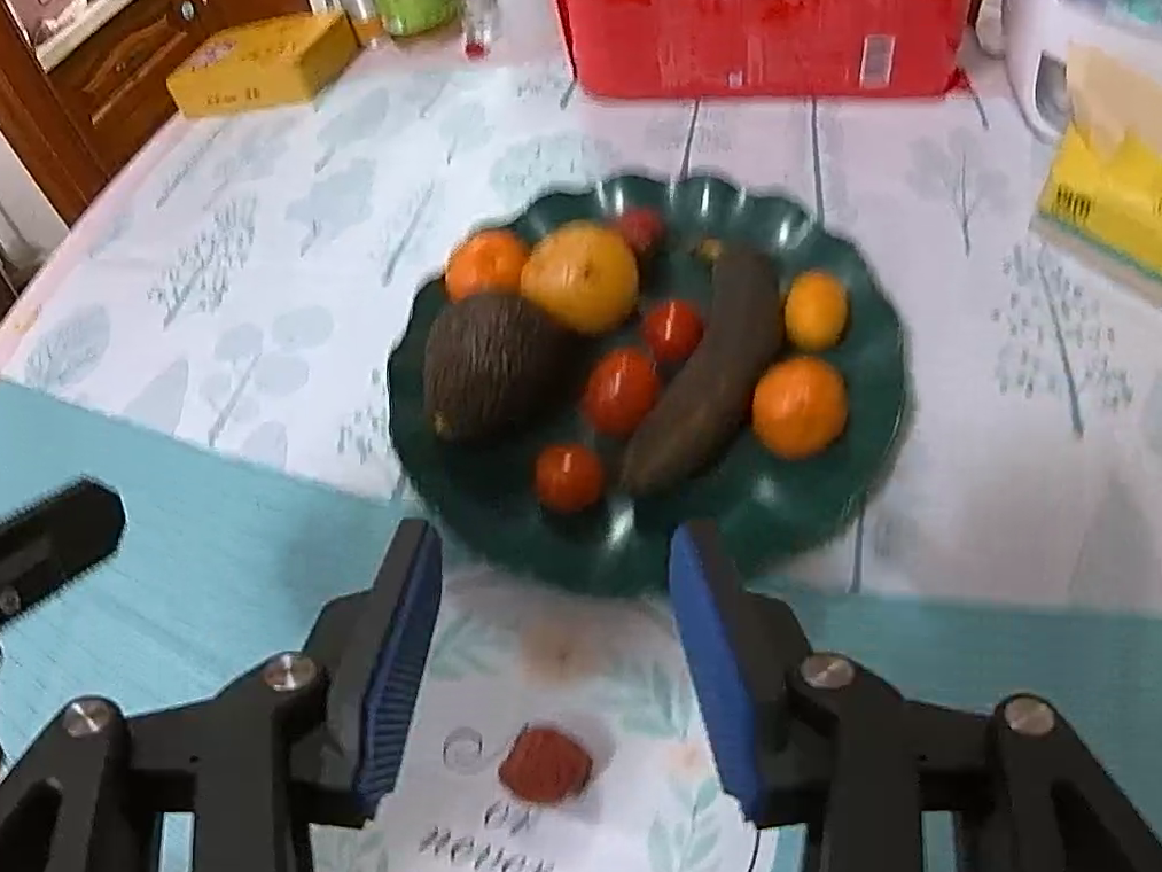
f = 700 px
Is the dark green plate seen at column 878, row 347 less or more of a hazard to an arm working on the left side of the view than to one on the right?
less
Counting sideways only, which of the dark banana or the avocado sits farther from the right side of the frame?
the avocado
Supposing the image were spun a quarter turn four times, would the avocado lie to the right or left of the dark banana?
left
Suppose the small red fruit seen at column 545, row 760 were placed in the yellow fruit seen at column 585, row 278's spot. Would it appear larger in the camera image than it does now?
no
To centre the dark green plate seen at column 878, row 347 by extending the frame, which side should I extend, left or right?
right
